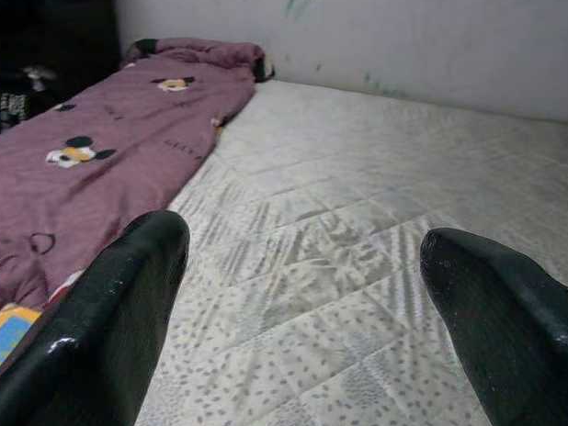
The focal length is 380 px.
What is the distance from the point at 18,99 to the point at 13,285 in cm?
103.8

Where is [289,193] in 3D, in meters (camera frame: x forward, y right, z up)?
(0.794, 0.011, 0.041)

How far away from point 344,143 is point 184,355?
71.3 centimetres

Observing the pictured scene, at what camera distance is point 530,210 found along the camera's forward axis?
32.64 inches

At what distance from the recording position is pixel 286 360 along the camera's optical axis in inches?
18.87

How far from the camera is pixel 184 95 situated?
111.1 cm

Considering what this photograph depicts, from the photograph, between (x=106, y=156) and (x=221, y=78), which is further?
(x=221, y=78)

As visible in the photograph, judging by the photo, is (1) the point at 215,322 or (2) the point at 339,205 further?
(2) the point at 339,205

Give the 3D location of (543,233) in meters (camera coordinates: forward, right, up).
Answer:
(0.761, 0.530, -0.042)

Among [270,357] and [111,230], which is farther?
[111,230]

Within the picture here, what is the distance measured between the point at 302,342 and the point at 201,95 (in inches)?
34.08

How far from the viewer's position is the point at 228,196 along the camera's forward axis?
767 millimetres

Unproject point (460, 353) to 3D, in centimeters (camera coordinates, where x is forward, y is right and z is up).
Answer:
(8.4, 4.0, -3.2)

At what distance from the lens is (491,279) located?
0.07m

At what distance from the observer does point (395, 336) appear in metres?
0.52

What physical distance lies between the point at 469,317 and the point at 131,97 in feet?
3.77

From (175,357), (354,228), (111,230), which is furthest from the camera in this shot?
(354,228)

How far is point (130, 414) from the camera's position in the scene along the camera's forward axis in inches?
2.83

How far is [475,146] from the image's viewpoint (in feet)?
3.55

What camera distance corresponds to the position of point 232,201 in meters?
0.75

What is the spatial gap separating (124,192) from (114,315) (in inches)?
27.11

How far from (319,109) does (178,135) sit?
0.49 metres

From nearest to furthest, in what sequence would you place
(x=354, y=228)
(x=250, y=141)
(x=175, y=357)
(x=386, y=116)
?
(x=175, y=357)
(x=354, y=228)
(x=250, y=141)
(x=386, y=116)
